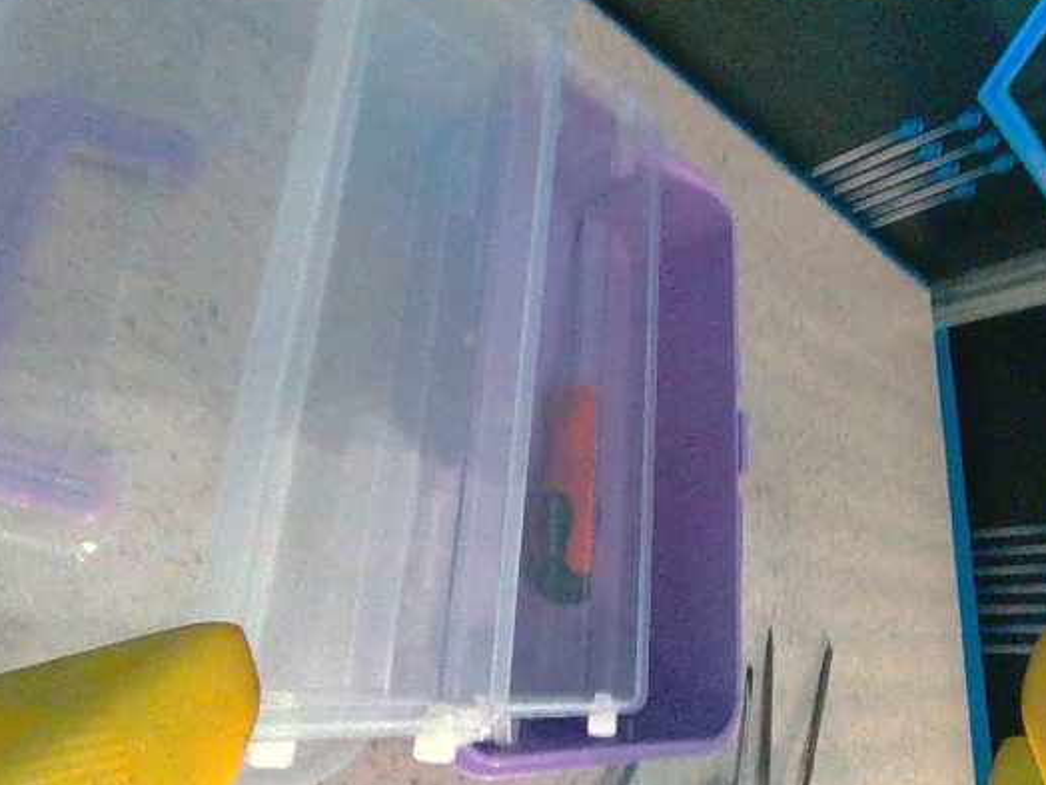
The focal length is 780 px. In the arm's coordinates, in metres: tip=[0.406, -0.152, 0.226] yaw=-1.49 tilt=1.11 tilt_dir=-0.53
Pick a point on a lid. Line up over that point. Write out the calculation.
Lid: at (274, 124)
Spot straight below the gripper: (91, 661)
Gap right in the picture ≈ 0.018 m
Gap up in the picture ≈ 0.198 m
Picture right, in the arm's axes = (cos(yaw), sin(yaw)) = (cos(-1.49), sin(-1.49)) = (0.081, -0.997)
Picture up, in the arm's axes = (-sin(yaw), cos(yaw)) = (0.997, 0.081)
Move = gap right × picture right + gap up × picture up = 0.018 × (0.081, -0.997) + 0.198 × (0.997, 0.081) = (0.199, -0.002) m
Goal = tip + move = (0.406, -0.152) + (0.199, -0.002) = (0.605, -0.154) m
Length of the move = √(0.199² + (-0.002)²) = 0.199 m
Already lined up (within 0.02 m)? 0.199 ≥ 0.02, so no
